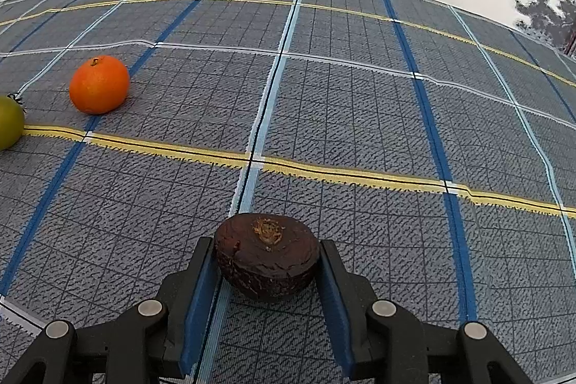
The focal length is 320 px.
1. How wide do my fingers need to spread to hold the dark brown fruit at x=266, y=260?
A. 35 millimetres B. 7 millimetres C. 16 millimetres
A
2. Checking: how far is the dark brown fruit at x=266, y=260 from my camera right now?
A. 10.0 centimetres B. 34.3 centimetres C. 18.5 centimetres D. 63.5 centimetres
A
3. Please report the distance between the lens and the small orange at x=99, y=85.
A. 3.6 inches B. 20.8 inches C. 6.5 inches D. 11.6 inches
C
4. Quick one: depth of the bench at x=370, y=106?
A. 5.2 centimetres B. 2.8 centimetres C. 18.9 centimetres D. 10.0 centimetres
C
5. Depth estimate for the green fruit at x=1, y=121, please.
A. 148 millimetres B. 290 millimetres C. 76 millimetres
A
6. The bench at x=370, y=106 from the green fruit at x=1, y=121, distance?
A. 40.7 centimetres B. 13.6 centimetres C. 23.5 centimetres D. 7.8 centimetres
C
